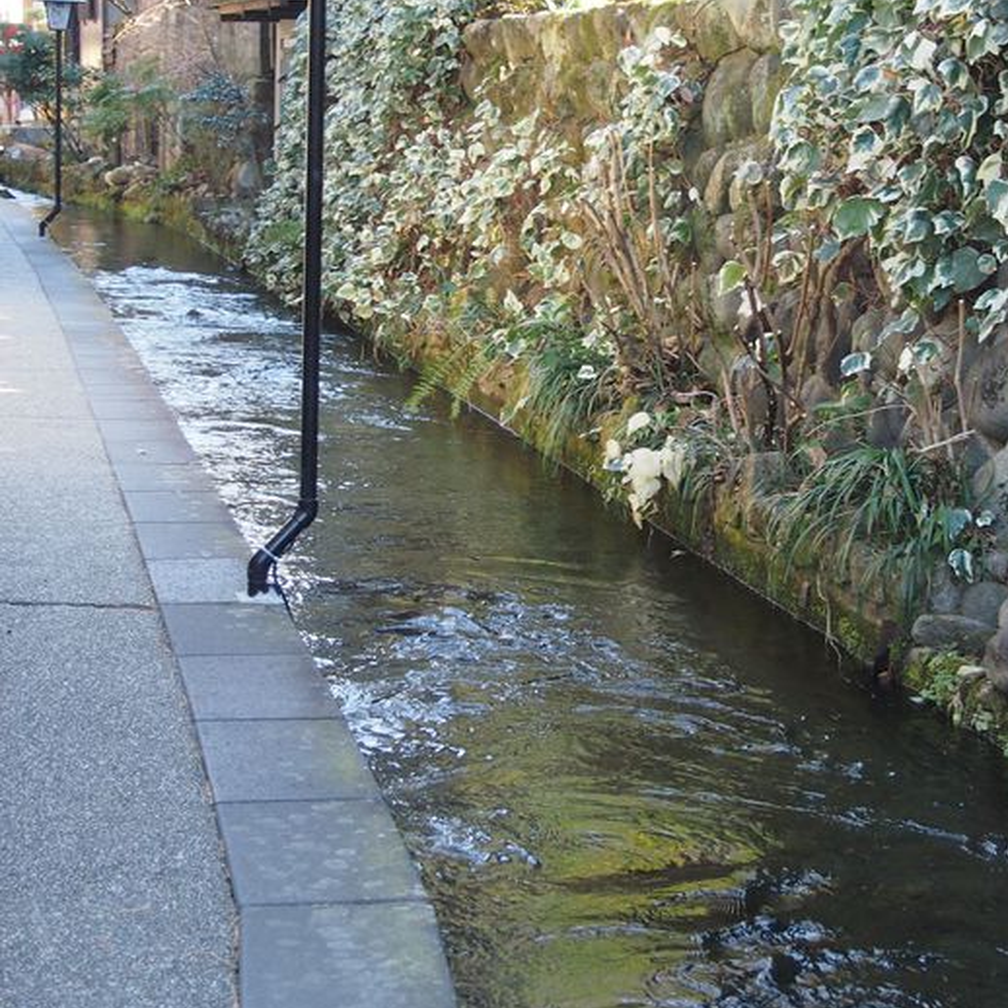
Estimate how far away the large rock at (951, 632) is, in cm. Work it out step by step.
Endpoints: (912, 626), (990, 638)
True size ~ 28.0 cm
Apparent size = sqrt((990 - 912)**2 + (638 - 626)**2) = 79 px
Focal length ~ 1970 px
Distance from the camera = focal length * true size / apparent size = 1970 * 28.0 / 79 = 698.2 cm
